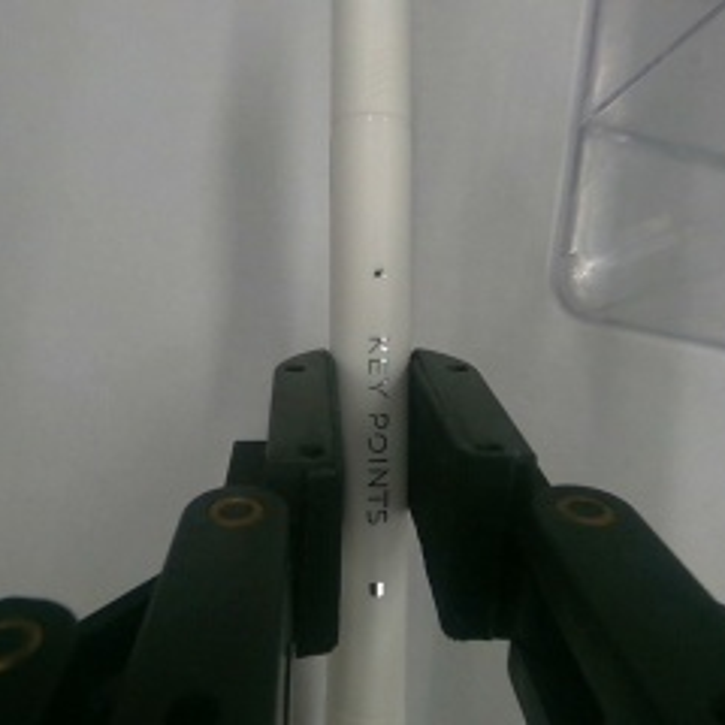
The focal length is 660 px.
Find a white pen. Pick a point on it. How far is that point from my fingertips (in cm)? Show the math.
Where the fingertips would meet: at (350, 400), depth ≈ 11.2 cm
White pen: at (367, 445), depth ≈ 9.8 cm
Forward = object depth - fingertip depth = 9.8 - 11.2 = -1.4 cm
Right of the fingertips ≈ 0.1 cm
Down from the fingertips ≈ 0.6 cm
Straight-line distance = √(forward² + right² + down²) = √((-1.4)² + 0.1² + 0.6²) = 1.5 cm
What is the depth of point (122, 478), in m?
0.128
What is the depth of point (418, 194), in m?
0.141
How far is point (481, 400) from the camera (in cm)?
8.6
